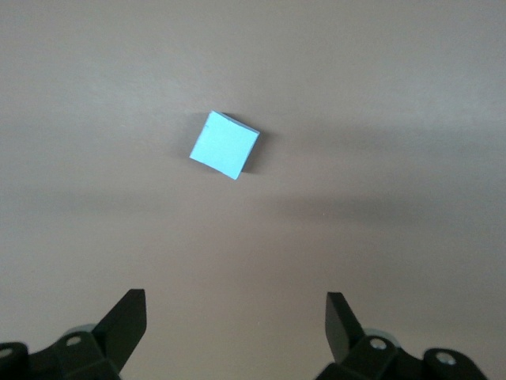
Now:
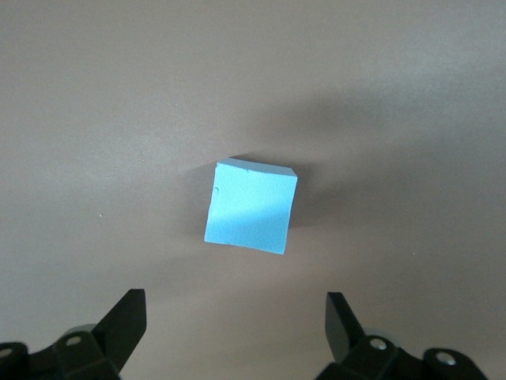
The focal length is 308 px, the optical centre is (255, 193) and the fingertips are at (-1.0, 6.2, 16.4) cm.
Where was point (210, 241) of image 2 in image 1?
[193, 157]
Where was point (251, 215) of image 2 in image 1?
[223, 149]
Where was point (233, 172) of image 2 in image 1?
[220, 119]
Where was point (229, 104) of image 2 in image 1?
[231, 77]
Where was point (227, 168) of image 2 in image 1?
[217, 115]
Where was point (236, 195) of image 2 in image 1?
[217, 133]
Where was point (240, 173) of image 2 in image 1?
[224, 121]
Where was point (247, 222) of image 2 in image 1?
[219, 153]
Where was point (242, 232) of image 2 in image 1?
[214, 158]
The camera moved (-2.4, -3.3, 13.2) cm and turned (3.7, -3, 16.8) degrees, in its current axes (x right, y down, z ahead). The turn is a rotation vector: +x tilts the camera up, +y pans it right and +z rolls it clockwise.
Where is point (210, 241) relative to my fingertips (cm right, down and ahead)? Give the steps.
Same point in image 1: (193, 157)
Lens distortion: small
Without the rotation = (193, 157) rotated by (-3.7, 3, -16.8) degrees = (205, 194)
Disparity in y = 194 − 241 = -47 px
Pixels from centre = 194 − 193 = 1 px
Depth = (focal length × move down − pixels from centre × move ahead) / disparity = (308 × (-3.3) − 1 × 13.2) / (-47) = (-1016.4 − 13.2) / (-47) = -1029.6 / (-47) = 21.9 cm
Right of the camera = (x − centre x) × depth / focal length = (210 − 255) × 21.9 / 308 = -3.2 cm
Down from the camera = (y − centre y) × depth / focal length = (241 − 193) × 21.9 / 308 = 3.4 cm
Offset = (right, down, depth) − fingertips = (-3.2, 3.4, 21.9) − (-1.0, 6.2, 16.4) = (-2.2, -2.8, 5.5) cm
Would closing now pinch that exact spot? no
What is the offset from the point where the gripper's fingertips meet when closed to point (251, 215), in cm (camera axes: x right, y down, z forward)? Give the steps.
Same point in image 1: (223, 149)
Lens distortion: small
Without the rotation = (223, 149) rotated by (-3.7, 3, -16.8) degrees = (231, 178)
Disparity in y = 178 − 215 = -37 px
Pixels from centre = 178 − 193 = -15 px
Depth = (focal length × move down − pixels from centre × move ahead) / disparity = (308 × (-3.3) − (-15) × 13.2) / (-37) = (-1016.4 − (-198)) / (-37) = -818.4 / (-37) = 22.1 cm
Right of the camera = (x − centre x) × depth / focal length = (251 − 255) × 22.1 / 308 = -0.3 cm
Down from the camera = (y − centre y) × depth / focal length = (215 − 193) × 22.1 / 308 = 1.6 cm
Offset = (right, down, depth) − fingertips = (-0.3, 1.6, 22.1) − (-1.0, 6.2, 16.4) = (0.7, -4.6, 5.7) cm
Would closing now pinch that exact spot? no
